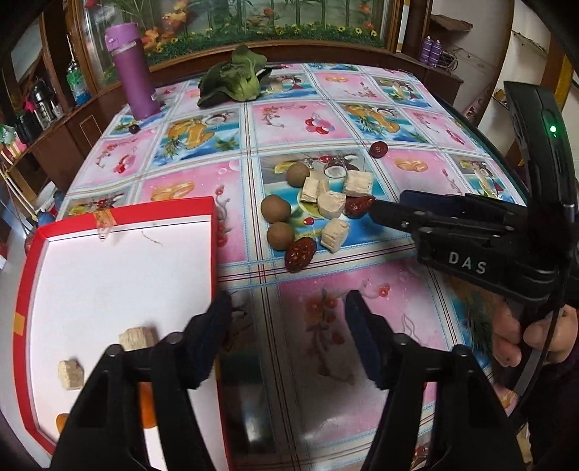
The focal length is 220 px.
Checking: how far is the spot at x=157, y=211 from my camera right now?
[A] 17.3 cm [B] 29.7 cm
A
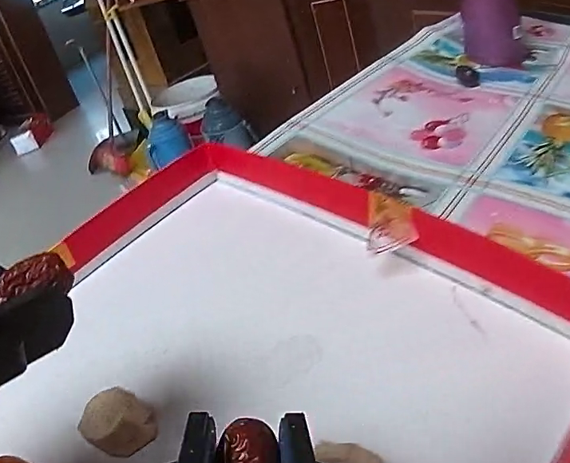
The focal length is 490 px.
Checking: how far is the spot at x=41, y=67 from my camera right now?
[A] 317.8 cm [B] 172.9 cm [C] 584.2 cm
A
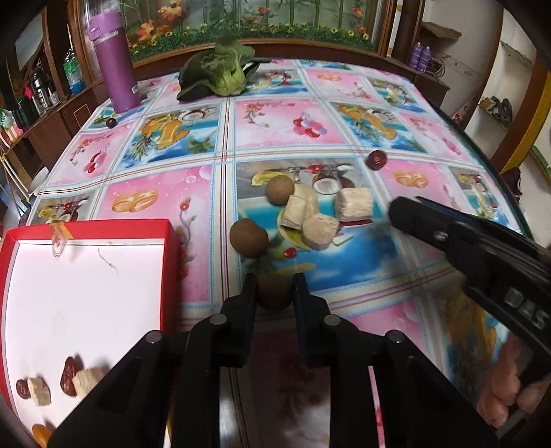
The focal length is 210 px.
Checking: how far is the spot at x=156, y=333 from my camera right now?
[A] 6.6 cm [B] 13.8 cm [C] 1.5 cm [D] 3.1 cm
A
